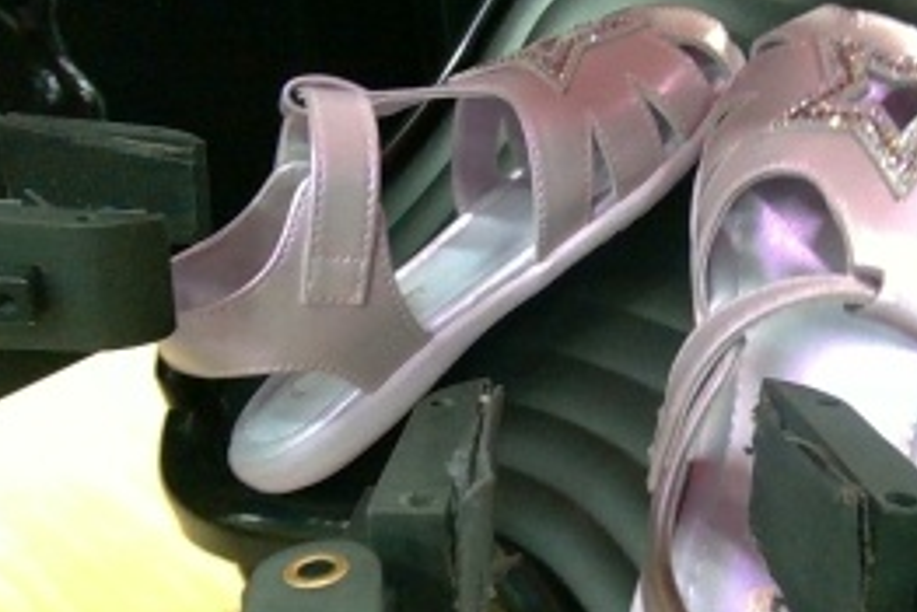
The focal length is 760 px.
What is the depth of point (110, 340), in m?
0.131
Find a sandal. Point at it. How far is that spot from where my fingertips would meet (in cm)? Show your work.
Where the fingertips would meet: at (622, 441), depth: about 11.2 cm
Sandal: at (582, 113), depth: about 18.9 cm
Forward = object depth - fingertip depth = 18.9 - 11.2 = 7.7 cm
Right of the fingertips: about -0.4 cm
Down from the fingertips: about -7.7 cm
Total distance = sqrt(forward^2 + right^2 + down^2) = sqrt(7.7^2 + (-0.4)^2 + (-7.7)^2) = 10.9 cm
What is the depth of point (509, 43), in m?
0.298
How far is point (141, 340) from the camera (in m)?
0.136
